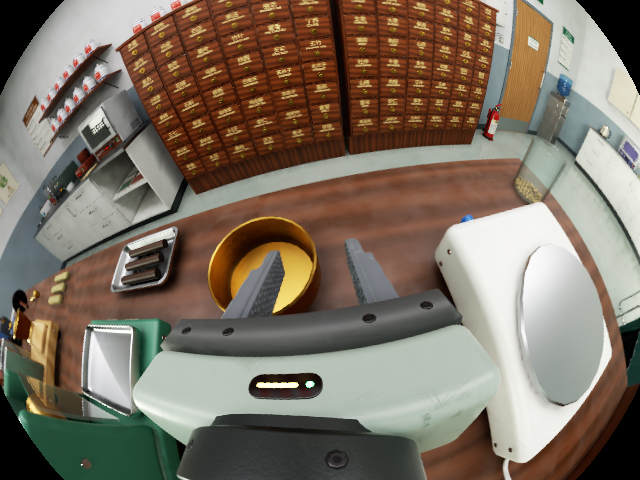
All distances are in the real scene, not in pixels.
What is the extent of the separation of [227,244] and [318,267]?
11.2 cm

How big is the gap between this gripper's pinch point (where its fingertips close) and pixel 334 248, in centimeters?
7.5

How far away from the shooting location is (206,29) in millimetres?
706

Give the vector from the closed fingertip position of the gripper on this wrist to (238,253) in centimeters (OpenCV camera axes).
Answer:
(-9.9, 0.2, 7.1)

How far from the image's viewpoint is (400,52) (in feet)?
3.383

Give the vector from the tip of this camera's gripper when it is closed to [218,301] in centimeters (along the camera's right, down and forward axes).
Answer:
(-9.4, 4.5, 0.0)

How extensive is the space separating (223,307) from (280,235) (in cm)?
11.7

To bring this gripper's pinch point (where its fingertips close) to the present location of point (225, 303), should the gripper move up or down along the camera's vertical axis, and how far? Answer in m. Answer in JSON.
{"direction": "down", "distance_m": 0.054}

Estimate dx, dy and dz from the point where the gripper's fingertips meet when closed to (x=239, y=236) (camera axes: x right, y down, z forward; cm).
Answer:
(-9.2, -1.9, 5.8)

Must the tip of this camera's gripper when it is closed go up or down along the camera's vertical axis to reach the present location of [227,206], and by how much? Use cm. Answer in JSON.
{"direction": "up", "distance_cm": 7.1}

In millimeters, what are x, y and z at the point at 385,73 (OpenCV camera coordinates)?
(486, -1236, 1178)

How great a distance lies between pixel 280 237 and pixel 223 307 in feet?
0.384

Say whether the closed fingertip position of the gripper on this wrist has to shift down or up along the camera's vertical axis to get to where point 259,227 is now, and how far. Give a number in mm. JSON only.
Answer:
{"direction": "up", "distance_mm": 30}

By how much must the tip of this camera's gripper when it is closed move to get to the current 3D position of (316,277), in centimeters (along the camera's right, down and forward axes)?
(0.2, 2.1, 1.7)

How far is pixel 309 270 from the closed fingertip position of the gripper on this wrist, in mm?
58

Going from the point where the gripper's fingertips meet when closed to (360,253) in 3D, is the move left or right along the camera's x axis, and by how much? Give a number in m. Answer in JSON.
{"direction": "right", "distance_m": 0.033}

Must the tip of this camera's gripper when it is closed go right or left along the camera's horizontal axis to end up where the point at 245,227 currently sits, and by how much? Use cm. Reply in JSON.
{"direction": "left", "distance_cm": 8.3}

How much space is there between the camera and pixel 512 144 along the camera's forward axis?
1816 mm

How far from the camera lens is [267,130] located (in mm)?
1448

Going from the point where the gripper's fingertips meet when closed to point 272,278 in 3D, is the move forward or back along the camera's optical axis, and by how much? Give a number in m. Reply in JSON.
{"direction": "back", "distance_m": 0.037}
